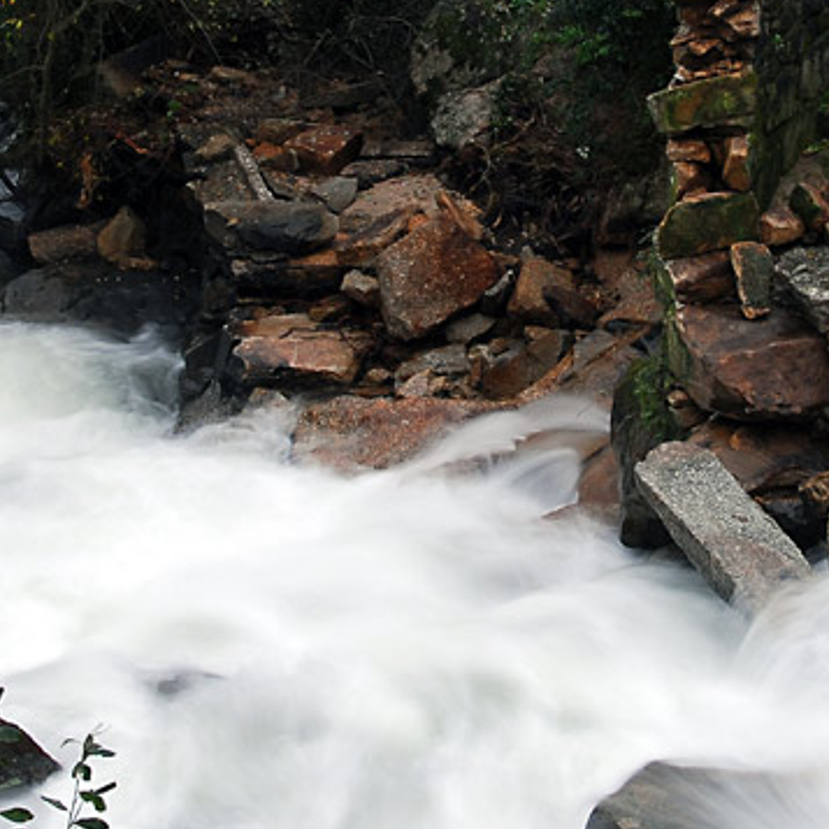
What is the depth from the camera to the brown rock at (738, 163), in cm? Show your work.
Opposite edges: (735, 134), (737, 191)
Real size across the view ~ 30.6 cm
Size in pixels = sqrt((737 - 735)**2 + (191 - 134)**2) = 57 px
Focal length ~ 1670 px
Depth = focal length * real size / size in pixels = 1670 * 30.6 / 57 = 896.5 cm
